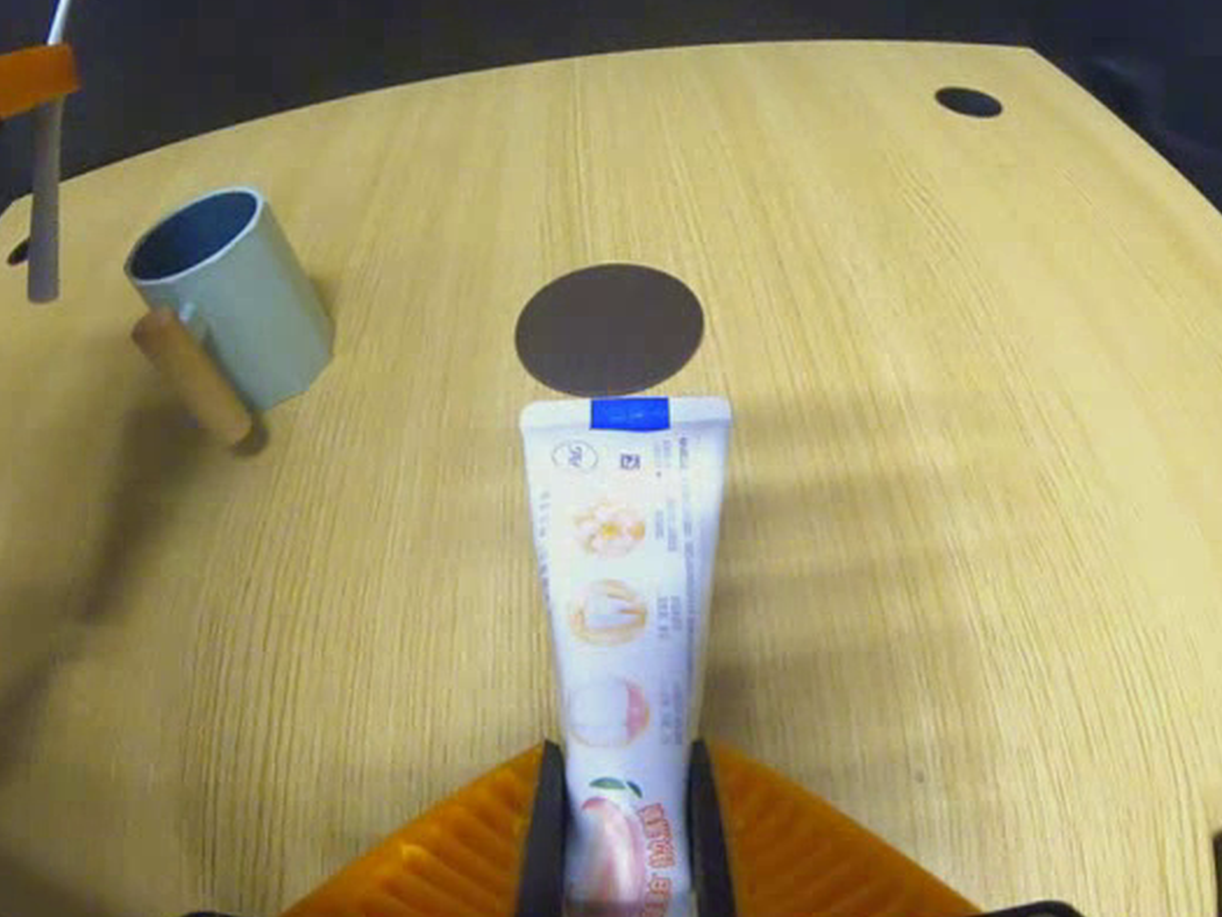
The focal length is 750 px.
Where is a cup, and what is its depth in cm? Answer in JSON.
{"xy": [231, 294], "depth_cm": 30.3}
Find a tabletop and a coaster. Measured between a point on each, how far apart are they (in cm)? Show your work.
Tabletop: at (1099, 503), depth ≈ 26.2 cm
Coaster: at (608, 329), depth ≈ 35.8 cm
Gap across the image ≈ 22.4 cm
Depth gap = 35.8 − 26.2 = 9.6 cm
Distance = √(gap across the image² + depth gap²) = √(22.4² + 9.6²) = 24.4 cm
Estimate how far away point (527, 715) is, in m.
0.241
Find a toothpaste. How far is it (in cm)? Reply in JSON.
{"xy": [620, 596], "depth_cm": 12.1}
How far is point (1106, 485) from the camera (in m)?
0.267
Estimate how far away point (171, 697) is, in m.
0.254
